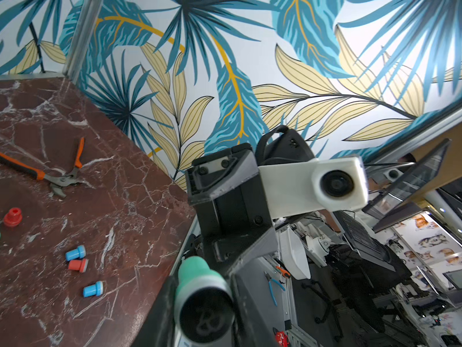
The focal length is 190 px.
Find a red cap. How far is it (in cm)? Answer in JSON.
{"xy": [13, 217], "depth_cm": 37.8}
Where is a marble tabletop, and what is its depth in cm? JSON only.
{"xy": [121, 210], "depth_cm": 57.9}
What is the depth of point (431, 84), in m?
0.530
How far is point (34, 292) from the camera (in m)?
0.361
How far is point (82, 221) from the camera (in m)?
0.489
